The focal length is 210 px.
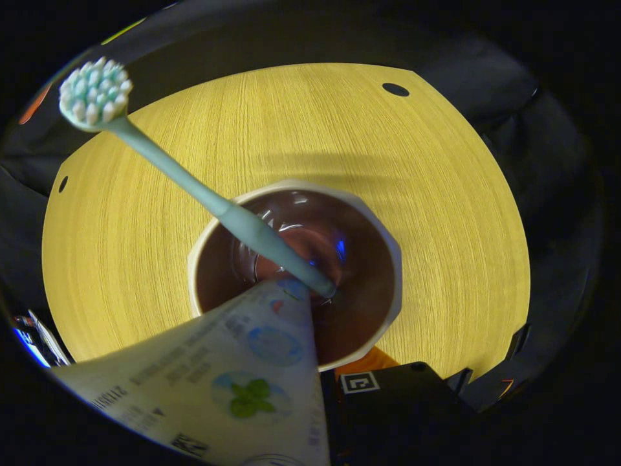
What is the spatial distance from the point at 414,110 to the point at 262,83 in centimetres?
27.3

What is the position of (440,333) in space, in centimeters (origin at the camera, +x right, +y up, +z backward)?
(17.9, -15.3, -20.9)

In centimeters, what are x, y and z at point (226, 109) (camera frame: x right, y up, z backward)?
(-12.8, 22.2, -24.9)

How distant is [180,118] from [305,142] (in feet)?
0.732

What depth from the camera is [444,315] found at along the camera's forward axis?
21.5 centimetres

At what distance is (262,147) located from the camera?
242 mm

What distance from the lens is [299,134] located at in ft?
0.817

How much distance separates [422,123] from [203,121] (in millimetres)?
359

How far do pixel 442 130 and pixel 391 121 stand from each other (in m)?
0.111

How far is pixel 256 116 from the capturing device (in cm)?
25.0

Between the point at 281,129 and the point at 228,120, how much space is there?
0.087 meters

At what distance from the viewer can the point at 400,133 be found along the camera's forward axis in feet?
0.865

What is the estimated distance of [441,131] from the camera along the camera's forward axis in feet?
0.902

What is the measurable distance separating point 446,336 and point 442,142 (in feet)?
1.135

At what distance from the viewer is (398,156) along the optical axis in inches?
10.01

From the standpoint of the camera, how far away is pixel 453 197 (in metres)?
0.250

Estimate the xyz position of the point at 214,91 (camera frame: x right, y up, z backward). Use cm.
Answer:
(-16.4, 28.4, -25.1)

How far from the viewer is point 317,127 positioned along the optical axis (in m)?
0.253
